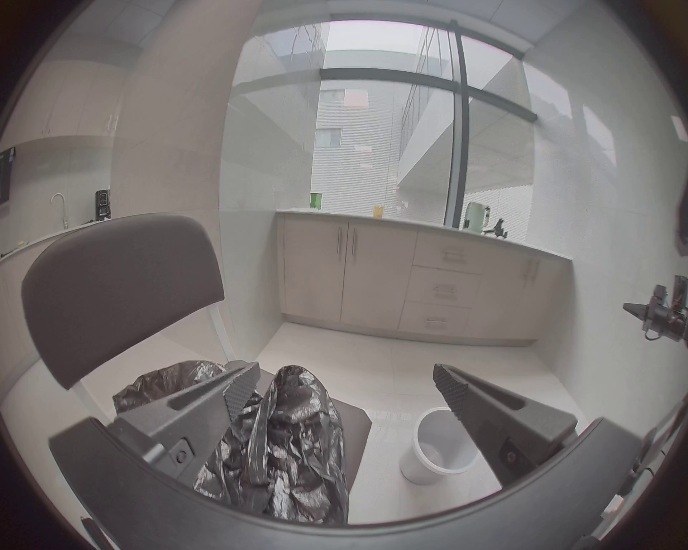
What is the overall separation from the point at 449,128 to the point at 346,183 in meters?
0.99

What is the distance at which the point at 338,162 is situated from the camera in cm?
145.5

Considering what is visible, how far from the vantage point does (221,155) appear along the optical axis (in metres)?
0.48

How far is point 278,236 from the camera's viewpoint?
103.6 cm

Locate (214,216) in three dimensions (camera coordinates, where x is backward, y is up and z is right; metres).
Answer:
(-0.549, 0.209, -0.453)

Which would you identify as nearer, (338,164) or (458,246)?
(458,246)

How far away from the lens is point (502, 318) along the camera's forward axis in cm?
101.4

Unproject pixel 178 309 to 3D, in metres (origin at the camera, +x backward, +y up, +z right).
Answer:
(-0.275, -0.063, -0.312)

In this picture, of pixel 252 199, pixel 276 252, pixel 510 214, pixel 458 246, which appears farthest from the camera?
pixel 510 214

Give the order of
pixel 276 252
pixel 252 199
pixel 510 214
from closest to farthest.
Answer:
pixel 252 199 → pixel 276 252 → pixel 510 214

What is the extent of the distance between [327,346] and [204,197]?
39.80 inches

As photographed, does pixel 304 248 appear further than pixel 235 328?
Yes

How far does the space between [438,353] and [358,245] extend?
0.89 meters

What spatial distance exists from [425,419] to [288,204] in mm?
1261

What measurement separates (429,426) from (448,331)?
0.73m

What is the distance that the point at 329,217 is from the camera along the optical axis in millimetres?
962

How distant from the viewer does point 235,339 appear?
29.33 inches

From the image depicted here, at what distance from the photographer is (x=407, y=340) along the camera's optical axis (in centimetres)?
122.9

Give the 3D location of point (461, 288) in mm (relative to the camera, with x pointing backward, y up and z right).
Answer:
(-991, -74, 698)

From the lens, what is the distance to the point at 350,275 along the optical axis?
106.2cm

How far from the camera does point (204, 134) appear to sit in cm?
43.7

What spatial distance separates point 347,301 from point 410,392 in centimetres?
62.5

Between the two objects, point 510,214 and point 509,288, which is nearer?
point 509,288
